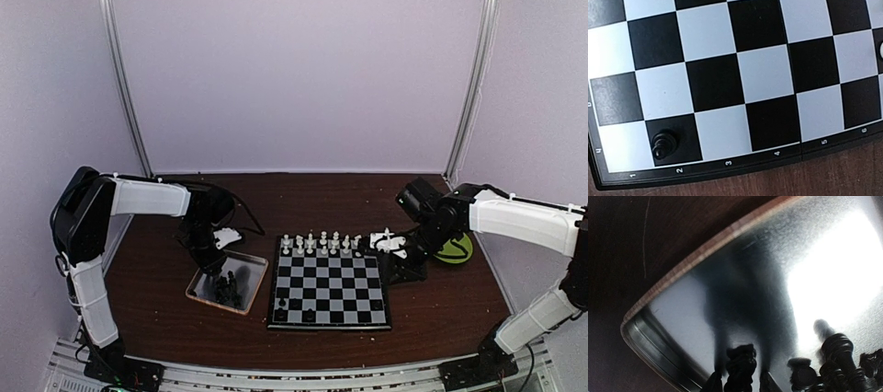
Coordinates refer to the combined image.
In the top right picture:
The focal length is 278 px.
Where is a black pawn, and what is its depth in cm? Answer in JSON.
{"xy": [664, 144], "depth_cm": 16.2}
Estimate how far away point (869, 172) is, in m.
0.179
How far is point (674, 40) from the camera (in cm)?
16.7
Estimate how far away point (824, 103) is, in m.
0.164
